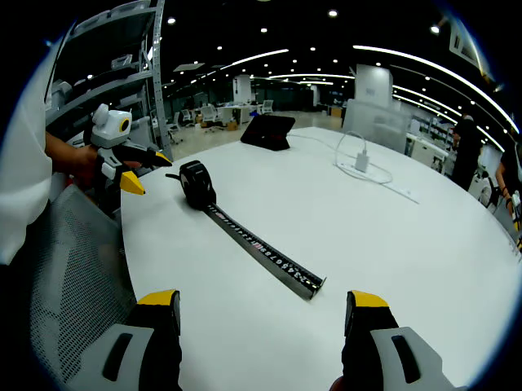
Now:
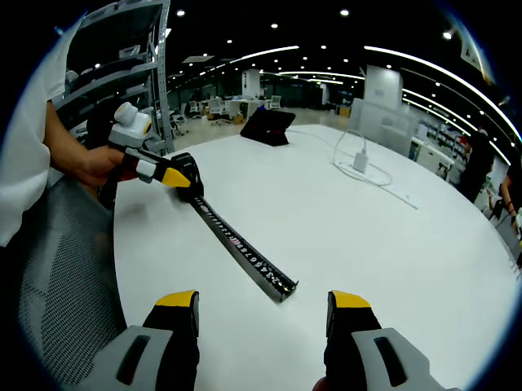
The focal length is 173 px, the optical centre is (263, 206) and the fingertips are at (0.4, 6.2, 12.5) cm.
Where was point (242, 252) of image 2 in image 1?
[267, 256]
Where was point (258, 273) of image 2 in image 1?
[285, 273]
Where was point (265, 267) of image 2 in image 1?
[292, 268]
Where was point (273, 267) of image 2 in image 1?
[299, 267]
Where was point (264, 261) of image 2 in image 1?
[290, 262]
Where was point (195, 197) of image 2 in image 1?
[208, 205]
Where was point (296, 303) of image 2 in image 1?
[323, 299]
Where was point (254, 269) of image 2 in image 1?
[282, 270]
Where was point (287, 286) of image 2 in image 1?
[315, 283]
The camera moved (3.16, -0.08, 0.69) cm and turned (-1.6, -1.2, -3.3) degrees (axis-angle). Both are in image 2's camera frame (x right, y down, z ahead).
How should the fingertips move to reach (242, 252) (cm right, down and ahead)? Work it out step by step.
Match in image 1: (267, 256)
Lens distortion: small
Corrected for the turn = (267, 256) rotated by (1.6, 1.2, 3.3) degrees = (268, 251)
Parallax in x = 268 - 242 = 26 px
Pixels from centre = 268 - 263 = 5 px
Depth = (focal length · move right - pixels from centre · move ahead) / parallax = (173 · 3.16 - 5 · 0.69) / 26 = (546.68 - 3.45) / 26 = 543.23 / 26 = 20.9 cm
Right of the camera ≈ -2.5 cm
Down from the camera ≈ 5.8 cm
From the fingertips = (right, down, depth) - fingertips = (-2.5, 5.8, 20.9) - (0.4, 6.2, 12.5) = (-2.9, -0.4, 8.4) cm
Between the fingers? no
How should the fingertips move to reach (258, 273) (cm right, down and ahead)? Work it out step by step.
Match in image 1: (285, 273)
Lens distortion: small
Corrected for the turn = (285, 273) rotated by (1.6, 1.2, 3.3) degrees = (285, 269)
Parallax in x = 285 - 258 = 27 px
Pixels from centre = 285 - 263 = 22 px
Depth = (focal length · move right - pixels from centre · move ahead) / parallax = (173 · 3.16 - 22 · 0.69) / 27 = (546.68 - 15.18) / 27 = 531.5 / 27 = 19.7 cm
Right of the camera ≈ -0.6 cm
Down from the camera ≈ 8.0 cm
From the fingertips = (right, down, depth) - fingertips = (-0.6, 8.0, 19.7) - (0.4, 6.2, 12.5) = (-1.0, 1.8, 7.2) cm
Between the fingers? no
